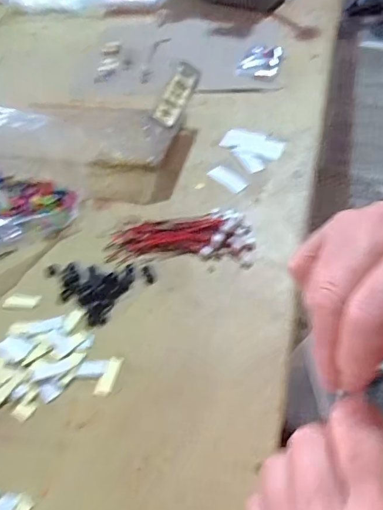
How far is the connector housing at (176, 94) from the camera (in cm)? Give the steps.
Endpoints: (193, 66), (160, 125)
Actual size ≈ 7.3 cm
Apparent size = √((193 - 160)² + (125 - 66)²) = 68 px
Focal length ≈ 440 px
Distance = focal length × actual size / apparent size = 440 × 7.3 / 68 = 47.2 cm
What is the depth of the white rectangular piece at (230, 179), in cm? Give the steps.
Endpoints: (213, 168), (245, 189)
Actual size ≈ 4.1 cm
Apparent size = √((245 - 213)² + (189 - 168)²) = 38 px
Distance = focal length × actual size / apparent size = 440 × 4.1 / 38 = 47.5 cm
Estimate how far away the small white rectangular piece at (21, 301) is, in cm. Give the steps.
Endpoints: (2, 302), (40, 301)
Actual size ≈ 3.2 cm
Apparent size = √((40 - 2)² + (302 - 301)²) = 38 px
Distance = focal length × actual size / apparent size = 440 × 3.2 / 38 = 37.1 cm
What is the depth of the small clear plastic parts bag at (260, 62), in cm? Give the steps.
Endpoints: (237, 64), (281, 64)
Actual size ≈ 6.2 cm
Apparent size = 281 - 237 = 44 px
Distance = focal length × actual size / apparent size = 440 × 6.2 / 44 = 62.0 cm
